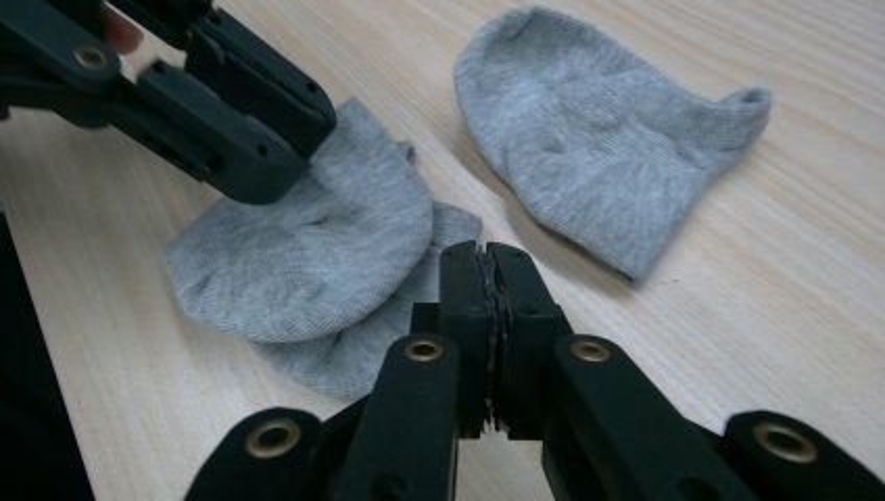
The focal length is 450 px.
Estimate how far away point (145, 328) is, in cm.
14.2
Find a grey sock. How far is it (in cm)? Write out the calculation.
Position in the image: (606, 145)
Edge pixels: (472, 42), (705, 189)
Size in the image = √((705 - 472)² + (189 - 42)²) = 275 px
Actual size ≈ 9.1 cm
Distance = focal length × actual size / size in the image = 450 × 9.1 / 275 = 14.9 cm
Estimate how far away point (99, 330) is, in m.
0.143
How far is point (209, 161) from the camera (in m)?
0.108
